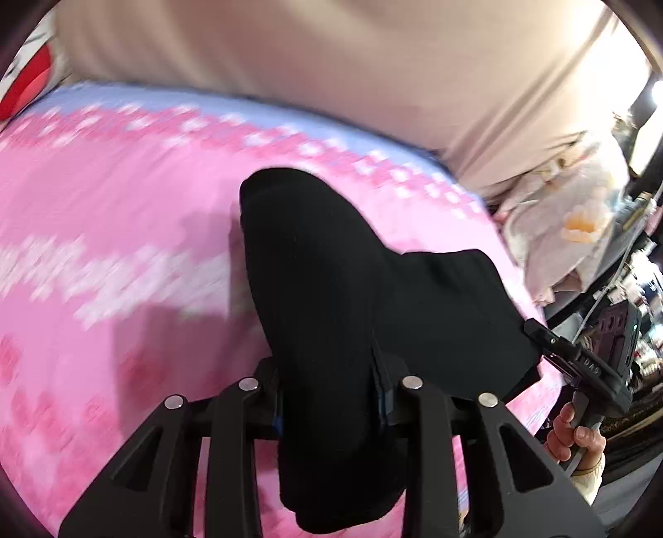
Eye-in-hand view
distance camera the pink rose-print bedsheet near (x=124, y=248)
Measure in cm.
15.8
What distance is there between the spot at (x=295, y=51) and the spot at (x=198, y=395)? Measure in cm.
43.9
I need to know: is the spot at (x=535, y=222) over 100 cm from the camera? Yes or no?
No.
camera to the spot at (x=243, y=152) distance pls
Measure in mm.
301
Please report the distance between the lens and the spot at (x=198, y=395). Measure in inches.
5.2
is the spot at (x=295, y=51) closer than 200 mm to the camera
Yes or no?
No.
